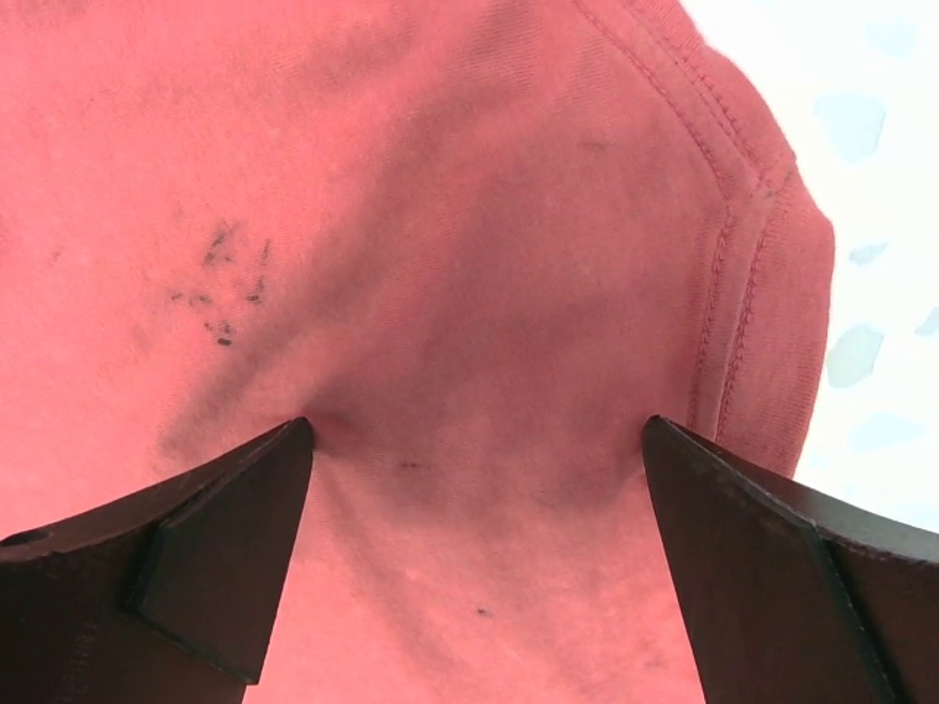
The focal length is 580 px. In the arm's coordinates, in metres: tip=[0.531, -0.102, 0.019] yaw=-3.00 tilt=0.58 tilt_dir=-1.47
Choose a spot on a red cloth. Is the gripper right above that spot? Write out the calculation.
Red cloth: pixel (474, 235)
Going straight down, the gripper lands at: (475, 430)
Gap right in the picture: about 0.000 m
Gap up in the picture: about 0.049 m
Picture right, in the arm's axes = (cos(yaw), sin(yaw)) = (cos(-3.00), sin(-3.00)) = (-0.990, -0.141)
Picture up, in the arm's axes = (-sin(yaw), cos(yaw)) = (0.141, -0.990)
Move = gap right * picture right + gap up * picture up = 0.000 * (-0.990, -0.141) + 0.049 * (0.141, -0.990) = (0.007, -0.049) m
New position = tip + move = (0.531, -0.102) + (0.007, -0.049) = (0.538, -0.151) m
Length of the move = sqrt(0.007^2 + (-0.049)^2) = 0.049 m
Lined up (within 0.02 m)? 0.049 >= 0.02, so no
